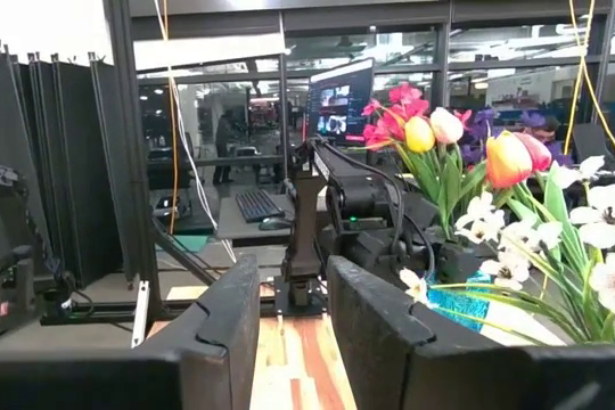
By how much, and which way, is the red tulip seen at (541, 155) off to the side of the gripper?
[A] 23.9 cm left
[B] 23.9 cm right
B
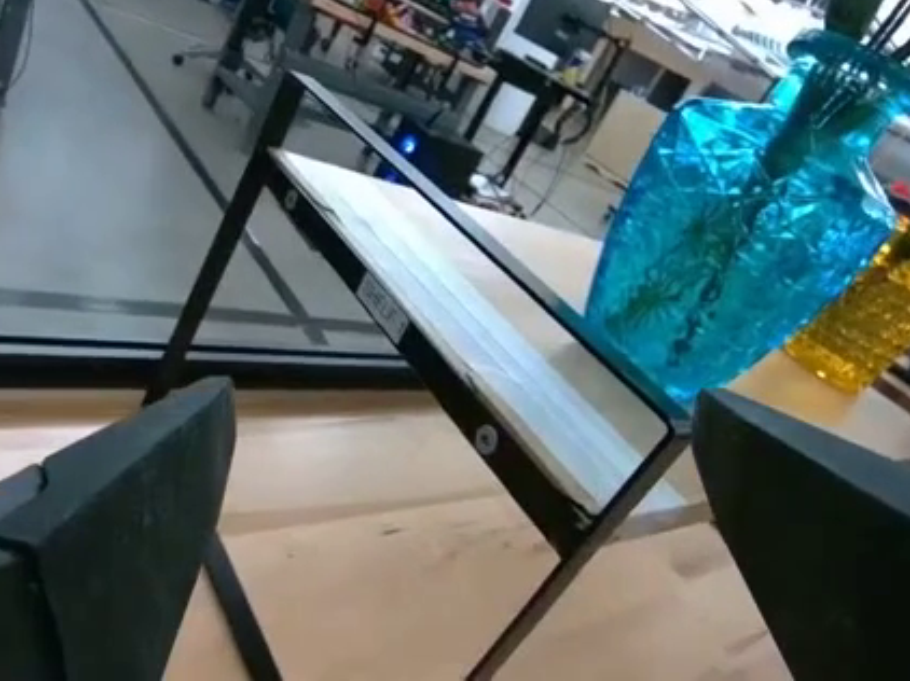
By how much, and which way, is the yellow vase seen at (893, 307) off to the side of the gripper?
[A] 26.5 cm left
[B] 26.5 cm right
B
